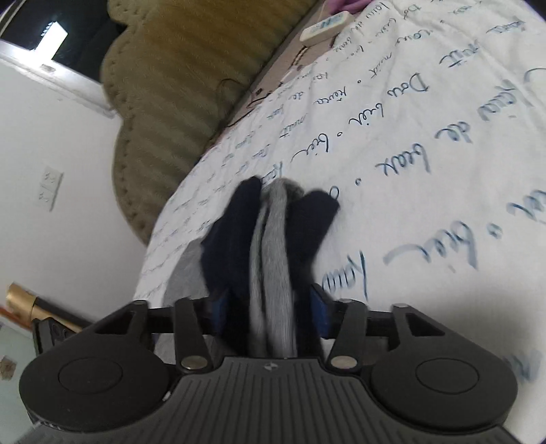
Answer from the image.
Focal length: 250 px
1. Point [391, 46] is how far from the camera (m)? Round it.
approximately 0.19m
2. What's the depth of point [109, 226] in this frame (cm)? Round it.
approximately 85cm
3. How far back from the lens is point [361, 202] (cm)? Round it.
approximately 16cm
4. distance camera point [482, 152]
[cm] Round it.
approximately 10cm
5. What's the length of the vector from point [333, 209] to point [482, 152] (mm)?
approximately 109mm
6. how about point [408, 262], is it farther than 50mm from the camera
yes
